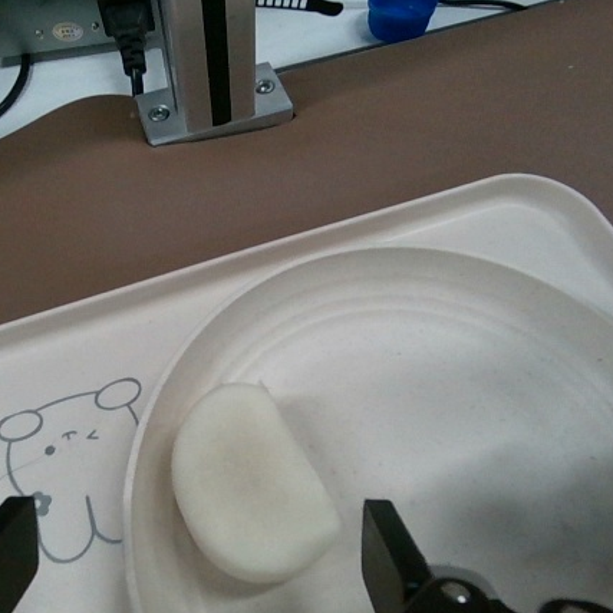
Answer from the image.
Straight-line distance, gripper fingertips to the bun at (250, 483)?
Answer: 21 mm
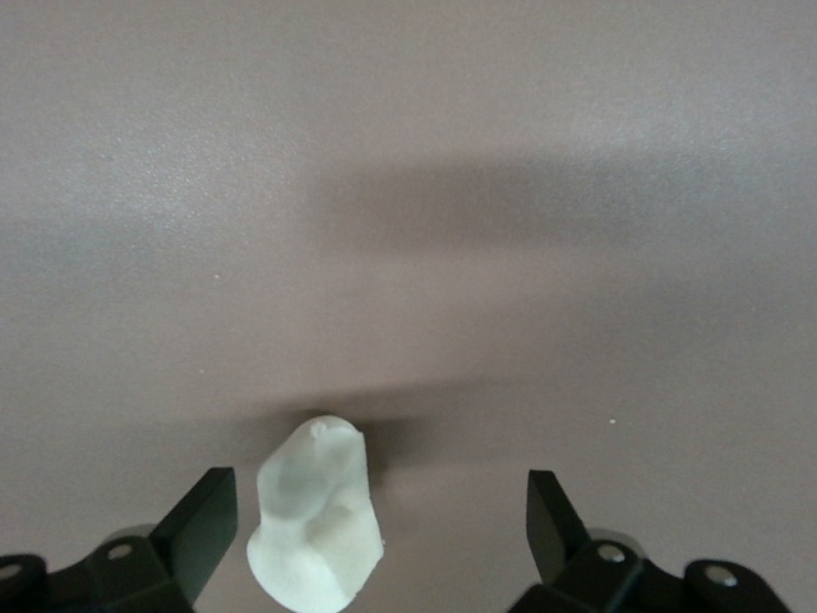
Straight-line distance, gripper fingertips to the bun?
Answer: 22 mm
